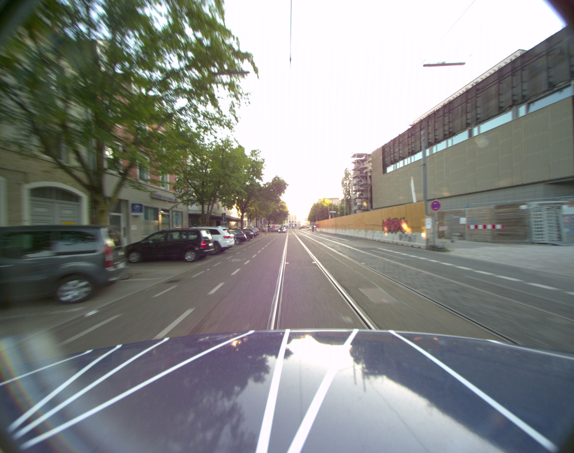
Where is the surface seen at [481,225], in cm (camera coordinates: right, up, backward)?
(1392, 24, -1448)

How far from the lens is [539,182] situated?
20662 mm

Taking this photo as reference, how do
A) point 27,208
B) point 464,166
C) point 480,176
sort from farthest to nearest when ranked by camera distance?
point 464,166
point 480,176
point 27,208

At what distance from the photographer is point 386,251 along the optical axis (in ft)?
41.9

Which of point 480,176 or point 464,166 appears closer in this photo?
point 480,176

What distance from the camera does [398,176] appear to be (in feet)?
133

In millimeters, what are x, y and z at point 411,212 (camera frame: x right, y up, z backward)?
(8422, 1089, -13765)

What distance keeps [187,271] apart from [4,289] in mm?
4724

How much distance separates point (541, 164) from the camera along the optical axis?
66.6 ft

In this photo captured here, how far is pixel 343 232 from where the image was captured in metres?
31.4

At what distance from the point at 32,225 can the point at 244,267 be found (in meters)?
9.27

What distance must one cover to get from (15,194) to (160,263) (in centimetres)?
581

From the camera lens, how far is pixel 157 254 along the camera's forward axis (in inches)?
384

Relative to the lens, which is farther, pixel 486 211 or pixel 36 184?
pixel 486 211

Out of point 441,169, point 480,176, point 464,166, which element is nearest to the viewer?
point 480,176

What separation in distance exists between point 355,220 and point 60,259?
25.5 meters

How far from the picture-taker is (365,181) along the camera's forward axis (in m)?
50.6

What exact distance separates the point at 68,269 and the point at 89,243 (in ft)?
2.14

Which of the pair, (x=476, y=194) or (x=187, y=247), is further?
(x=476, y=194)

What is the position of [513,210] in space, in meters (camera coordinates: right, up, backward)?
(13.81, 1.11, -12.37)

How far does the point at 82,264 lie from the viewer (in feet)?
14.9

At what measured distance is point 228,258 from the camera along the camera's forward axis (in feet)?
38.9

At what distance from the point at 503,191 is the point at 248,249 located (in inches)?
1184
